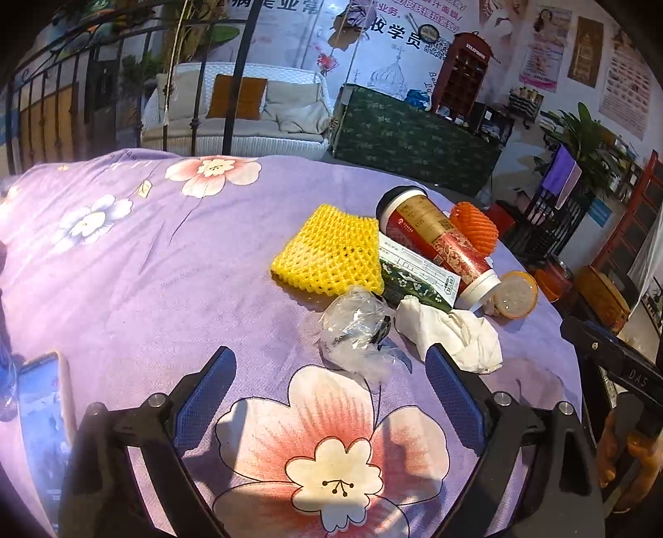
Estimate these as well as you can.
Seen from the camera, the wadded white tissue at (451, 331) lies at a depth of 8.1 inches.
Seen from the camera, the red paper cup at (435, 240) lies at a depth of 10.6 inches.
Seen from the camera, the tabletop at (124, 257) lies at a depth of 7.7 inches.
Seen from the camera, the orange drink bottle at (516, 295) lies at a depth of 9.6 inches.
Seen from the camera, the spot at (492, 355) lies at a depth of 7.5 inches.
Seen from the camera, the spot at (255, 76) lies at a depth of 49.6 inches.
